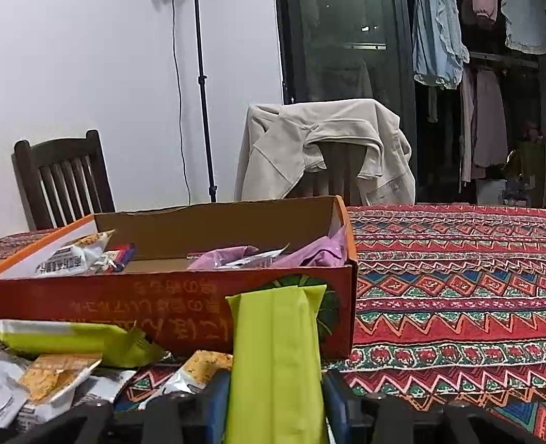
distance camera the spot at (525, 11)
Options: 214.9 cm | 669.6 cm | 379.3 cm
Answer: 214.9 cm
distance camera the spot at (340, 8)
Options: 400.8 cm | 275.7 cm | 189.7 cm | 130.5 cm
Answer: 189.7 cm
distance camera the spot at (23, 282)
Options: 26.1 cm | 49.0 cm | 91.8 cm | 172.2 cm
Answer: 26.1 cm
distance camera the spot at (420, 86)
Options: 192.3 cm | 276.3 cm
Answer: 276.3 cm
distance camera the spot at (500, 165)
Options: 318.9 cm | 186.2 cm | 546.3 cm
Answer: 318.9 cm
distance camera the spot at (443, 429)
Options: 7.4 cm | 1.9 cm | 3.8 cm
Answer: 7.4 cm
